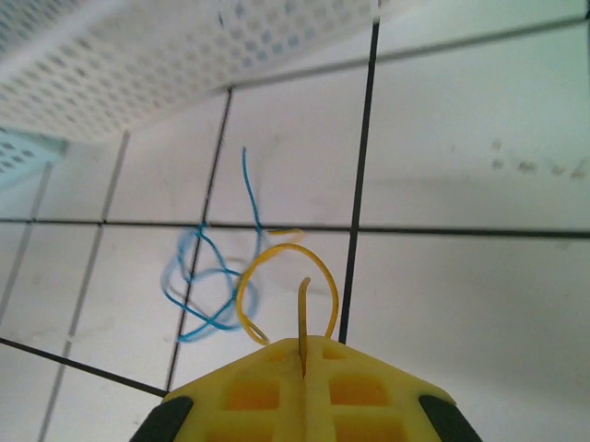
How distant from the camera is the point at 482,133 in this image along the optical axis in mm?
168

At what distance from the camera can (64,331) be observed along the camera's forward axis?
0.260 metres

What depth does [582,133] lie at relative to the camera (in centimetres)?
15.0

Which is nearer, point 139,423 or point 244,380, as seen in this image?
point 244,380

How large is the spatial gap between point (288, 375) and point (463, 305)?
0.107 m

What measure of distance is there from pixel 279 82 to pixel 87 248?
18.9 centimetres

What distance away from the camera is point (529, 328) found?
139 mm

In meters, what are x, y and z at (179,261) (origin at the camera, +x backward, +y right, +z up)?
(-0.229, -0.073, -0.023)

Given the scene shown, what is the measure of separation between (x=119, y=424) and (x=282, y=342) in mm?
185

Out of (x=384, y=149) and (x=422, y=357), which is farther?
(x=384, y=149)

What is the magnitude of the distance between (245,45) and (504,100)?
13.7 centimetres

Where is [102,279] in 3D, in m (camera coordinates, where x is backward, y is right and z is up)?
(-0.257, -0.136, -0.039)

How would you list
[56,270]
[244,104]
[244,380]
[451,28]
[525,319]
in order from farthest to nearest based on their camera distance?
[56,270]
[244,104]
[451,28]
[525,319]
[244,380]

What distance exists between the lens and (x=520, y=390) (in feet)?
0.443

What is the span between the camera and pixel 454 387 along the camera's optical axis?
145 mm

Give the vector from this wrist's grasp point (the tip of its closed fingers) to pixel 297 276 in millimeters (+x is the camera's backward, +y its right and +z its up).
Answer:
(-97, -1, 7)

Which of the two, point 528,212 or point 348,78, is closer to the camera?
point 528,212

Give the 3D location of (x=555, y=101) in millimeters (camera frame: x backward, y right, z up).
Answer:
(-157, 114, 54)

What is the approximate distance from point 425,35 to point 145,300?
0.229m

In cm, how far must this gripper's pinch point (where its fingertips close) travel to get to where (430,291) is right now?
8.7

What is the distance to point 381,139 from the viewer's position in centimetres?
19.0

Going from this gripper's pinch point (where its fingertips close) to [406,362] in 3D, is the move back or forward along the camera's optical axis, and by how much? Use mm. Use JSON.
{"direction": "forward", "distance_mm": 62}

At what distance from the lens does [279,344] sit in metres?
0.086

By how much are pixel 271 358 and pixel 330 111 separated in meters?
0.163

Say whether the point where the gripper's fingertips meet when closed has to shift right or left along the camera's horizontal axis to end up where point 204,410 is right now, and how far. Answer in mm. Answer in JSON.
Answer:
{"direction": "left", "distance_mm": 17}

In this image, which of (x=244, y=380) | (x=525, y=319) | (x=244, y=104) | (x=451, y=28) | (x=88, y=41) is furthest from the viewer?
(x=244, y=104)

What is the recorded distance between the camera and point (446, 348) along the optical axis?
150mm
